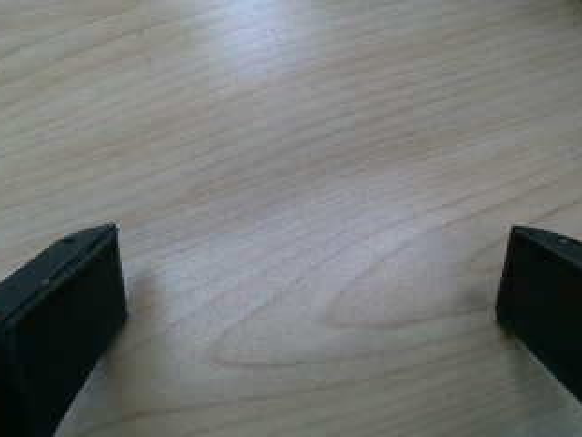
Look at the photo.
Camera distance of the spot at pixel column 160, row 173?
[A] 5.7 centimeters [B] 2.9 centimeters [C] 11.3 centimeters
C
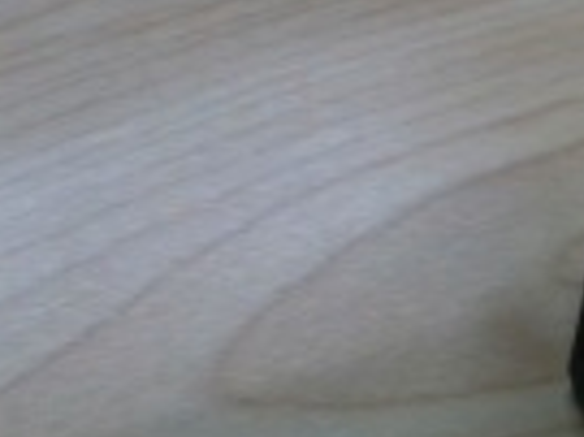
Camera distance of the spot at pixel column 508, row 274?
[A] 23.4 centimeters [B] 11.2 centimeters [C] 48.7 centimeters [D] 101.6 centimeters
B
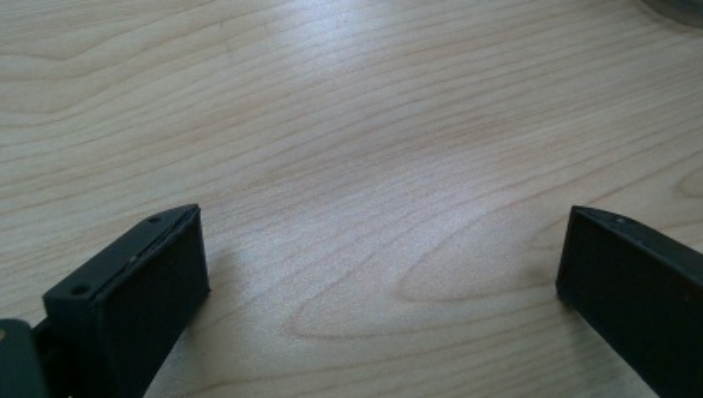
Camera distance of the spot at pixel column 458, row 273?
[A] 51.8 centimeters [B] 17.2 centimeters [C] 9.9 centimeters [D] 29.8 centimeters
C
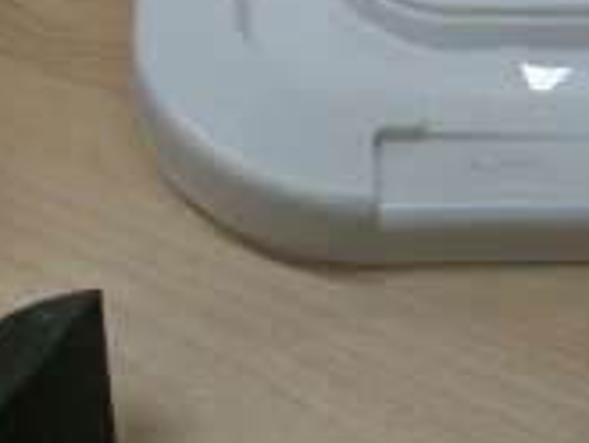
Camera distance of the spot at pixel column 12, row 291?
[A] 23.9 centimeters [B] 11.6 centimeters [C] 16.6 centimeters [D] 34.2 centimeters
B
